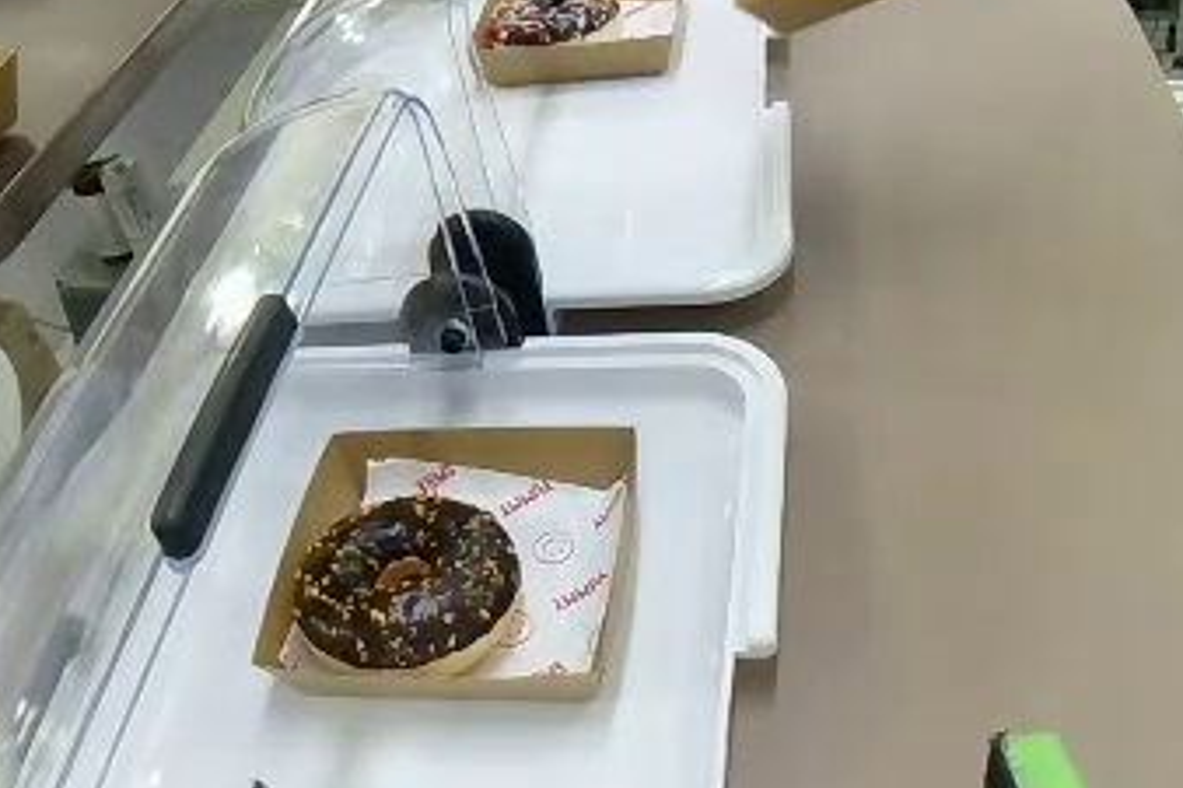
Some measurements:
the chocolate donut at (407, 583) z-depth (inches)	20.1
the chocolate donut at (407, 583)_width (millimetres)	92
